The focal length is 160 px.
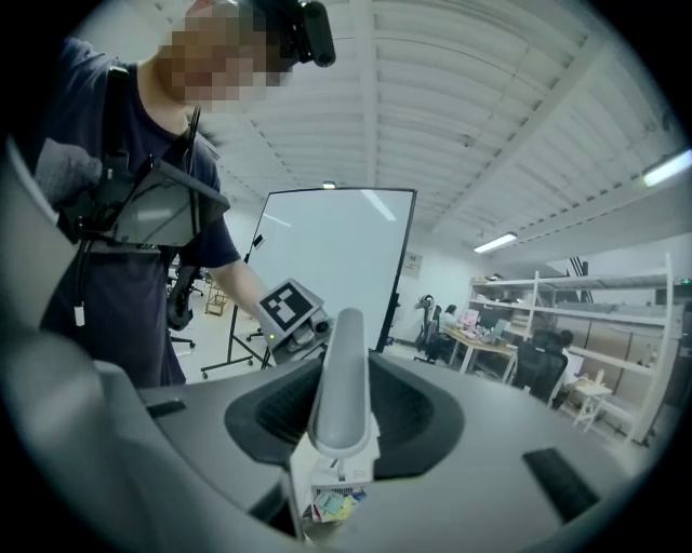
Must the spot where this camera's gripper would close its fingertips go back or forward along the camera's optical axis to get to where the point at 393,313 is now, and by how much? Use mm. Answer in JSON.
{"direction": "forward", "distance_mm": 664}

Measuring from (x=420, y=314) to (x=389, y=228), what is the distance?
3400mm

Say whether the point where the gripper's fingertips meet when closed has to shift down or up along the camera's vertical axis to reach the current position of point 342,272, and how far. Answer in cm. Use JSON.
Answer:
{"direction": "up", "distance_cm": 5.9}

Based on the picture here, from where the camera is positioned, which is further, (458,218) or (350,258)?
(458,218)

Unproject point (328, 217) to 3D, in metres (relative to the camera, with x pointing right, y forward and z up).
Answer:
(-0.105, 1.001, 0.357)

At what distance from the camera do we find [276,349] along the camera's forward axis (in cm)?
19.2

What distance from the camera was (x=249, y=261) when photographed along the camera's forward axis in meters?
1.265

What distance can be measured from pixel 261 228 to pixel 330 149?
173.0 cm

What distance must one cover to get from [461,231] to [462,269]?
3.076ft

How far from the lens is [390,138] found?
1.617 meters

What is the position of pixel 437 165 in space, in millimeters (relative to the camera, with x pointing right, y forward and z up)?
(1251, 1792, 1462)

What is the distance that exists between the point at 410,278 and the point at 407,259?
0.451 m

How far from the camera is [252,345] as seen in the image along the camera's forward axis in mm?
1868

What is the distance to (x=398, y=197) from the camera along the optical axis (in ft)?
2.752

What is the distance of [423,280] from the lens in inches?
145.11

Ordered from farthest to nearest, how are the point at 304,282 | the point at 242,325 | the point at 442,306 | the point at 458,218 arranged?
the point at 442,306 → the point at 458,218 → the point at 242,325 → the point at 304,282

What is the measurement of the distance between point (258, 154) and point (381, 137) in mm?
2231

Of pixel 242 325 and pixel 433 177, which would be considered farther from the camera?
pixel 242 325

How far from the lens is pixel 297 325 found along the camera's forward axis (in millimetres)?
197

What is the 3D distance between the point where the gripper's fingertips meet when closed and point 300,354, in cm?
11.6

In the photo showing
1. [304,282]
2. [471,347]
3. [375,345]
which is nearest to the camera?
[375,345]

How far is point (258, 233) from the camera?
1.266 metres

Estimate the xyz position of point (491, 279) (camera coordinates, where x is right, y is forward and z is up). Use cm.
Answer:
(328.9, 293.4, -12.0)

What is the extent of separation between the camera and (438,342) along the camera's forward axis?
83.91 inches

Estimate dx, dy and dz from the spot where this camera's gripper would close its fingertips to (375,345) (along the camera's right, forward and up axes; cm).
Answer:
(16.4, 67.5, -30.9)

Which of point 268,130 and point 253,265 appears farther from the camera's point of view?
point 268,130

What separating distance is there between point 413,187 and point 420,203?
0.516m
